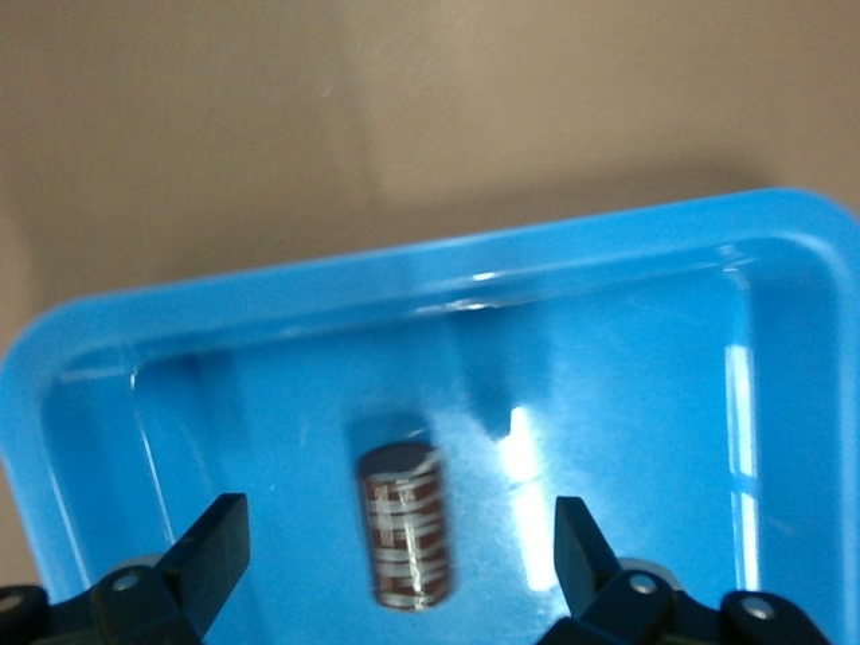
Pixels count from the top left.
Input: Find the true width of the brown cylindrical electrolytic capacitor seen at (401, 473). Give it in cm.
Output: 2.4
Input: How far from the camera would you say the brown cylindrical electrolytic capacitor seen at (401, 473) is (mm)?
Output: 152
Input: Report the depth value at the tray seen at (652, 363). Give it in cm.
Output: 18.1
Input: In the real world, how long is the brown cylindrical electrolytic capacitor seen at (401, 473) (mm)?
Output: 50
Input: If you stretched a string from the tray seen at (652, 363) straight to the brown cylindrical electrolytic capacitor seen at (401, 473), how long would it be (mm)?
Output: 95
